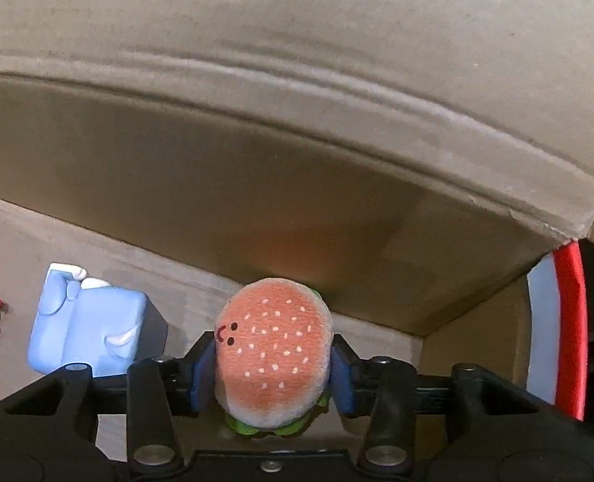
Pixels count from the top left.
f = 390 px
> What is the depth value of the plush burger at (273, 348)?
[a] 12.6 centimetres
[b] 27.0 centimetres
[a] 12.6 centimetres
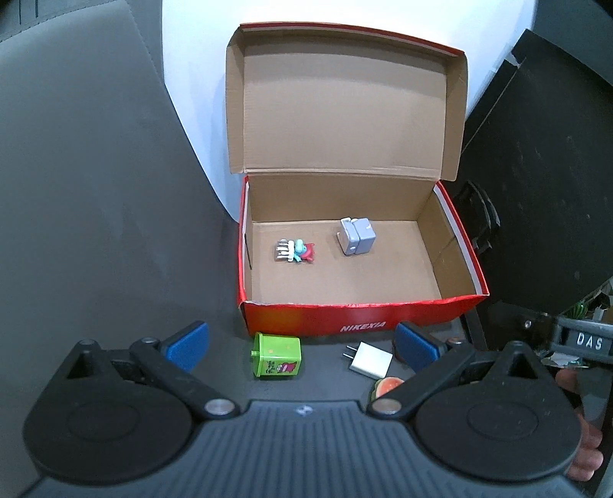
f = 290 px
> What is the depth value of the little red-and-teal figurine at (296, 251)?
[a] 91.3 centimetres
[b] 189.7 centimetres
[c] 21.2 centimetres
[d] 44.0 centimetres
[d] 44.0 centimetres
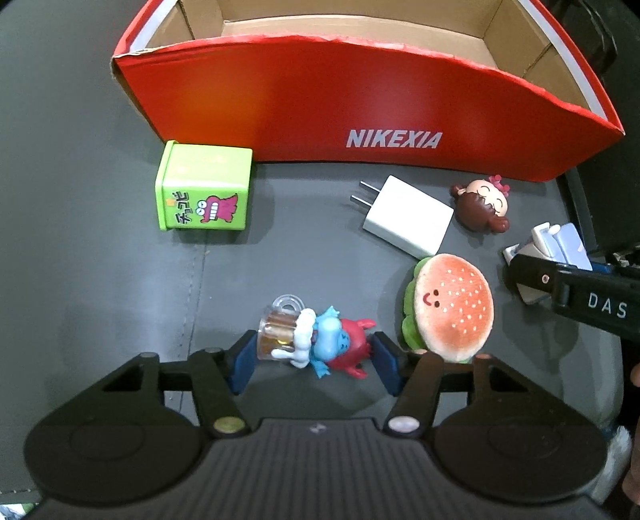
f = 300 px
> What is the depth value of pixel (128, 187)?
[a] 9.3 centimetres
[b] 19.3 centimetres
[b] 19.3 centimetres
